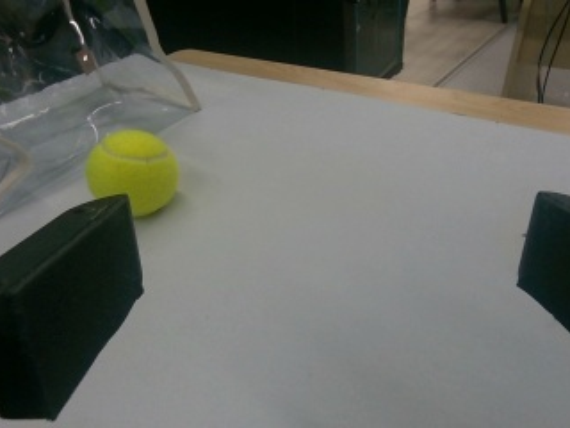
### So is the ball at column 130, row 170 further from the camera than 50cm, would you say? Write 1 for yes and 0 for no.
0

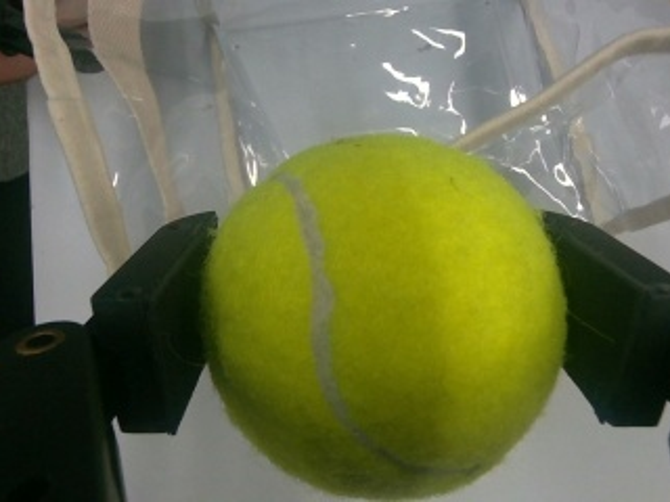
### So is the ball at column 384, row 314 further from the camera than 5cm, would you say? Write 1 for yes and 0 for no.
1

